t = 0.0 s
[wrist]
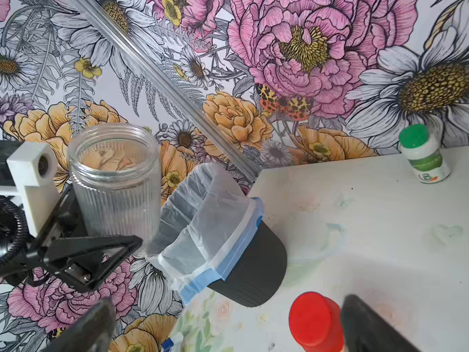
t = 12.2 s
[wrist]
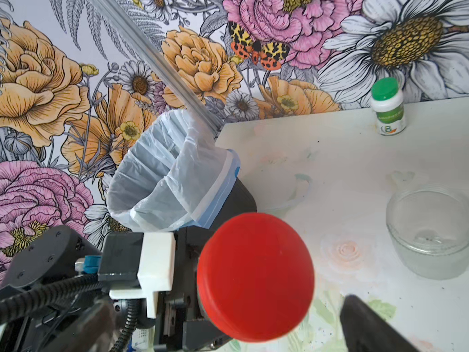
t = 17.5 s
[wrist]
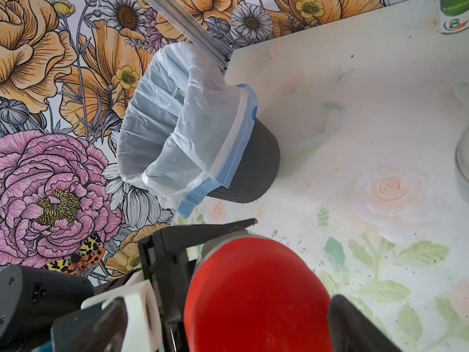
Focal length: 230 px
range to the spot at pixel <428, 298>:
30 centimetres
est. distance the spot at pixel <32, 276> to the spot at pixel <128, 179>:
21 centimetres
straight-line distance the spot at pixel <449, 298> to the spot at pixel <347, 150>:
23 centimetres
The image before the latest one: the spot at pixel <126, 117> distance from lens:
69 centimetres
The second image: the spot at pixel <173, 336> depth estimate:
20 centimetres
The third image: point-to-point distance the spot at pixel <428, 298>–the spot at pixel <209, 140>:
35 centimetres
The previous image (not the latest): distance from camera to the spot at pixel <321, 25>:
45 centimetres
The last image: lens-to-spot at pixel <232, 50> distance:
76 centimetres
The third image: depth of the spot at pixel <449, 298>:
29 centimetres
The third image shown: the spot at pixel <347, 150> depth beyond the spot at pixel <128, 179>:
6 centimetres
